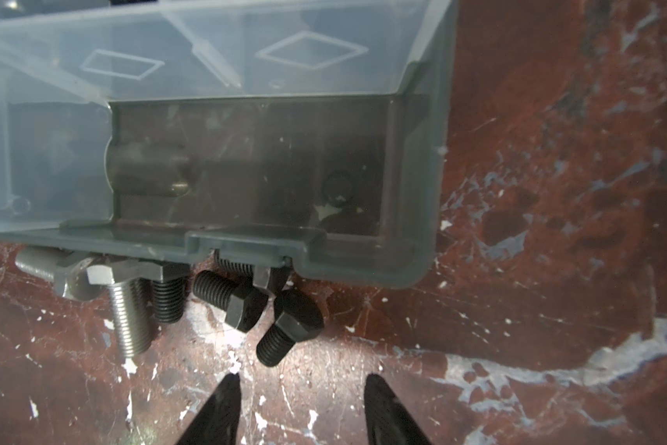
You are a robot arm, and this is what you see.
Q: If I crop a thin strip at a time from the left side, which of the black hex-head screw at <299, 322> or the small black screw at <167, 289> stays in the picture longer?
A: The black hex-head screw
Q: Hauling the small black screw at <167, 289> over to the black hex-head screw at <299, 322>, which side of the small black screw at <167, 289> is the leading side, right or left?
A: Right
